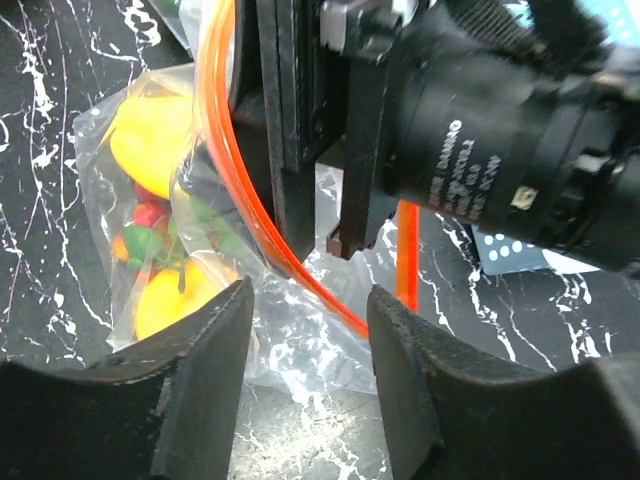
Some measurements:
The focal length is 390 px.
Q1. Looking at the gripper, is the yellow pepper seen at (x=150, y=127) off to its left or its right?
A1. left

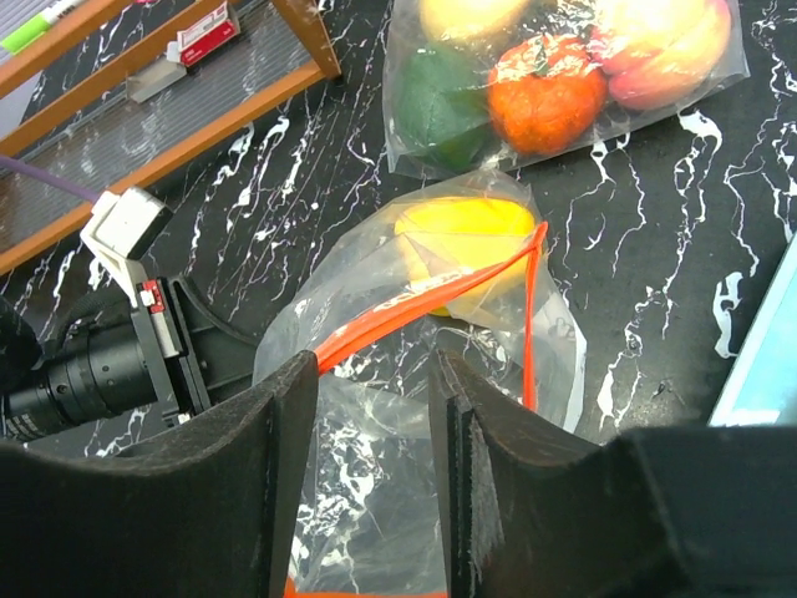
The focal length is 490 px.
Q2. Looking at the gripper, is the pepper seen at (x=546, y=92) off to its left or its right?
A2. right

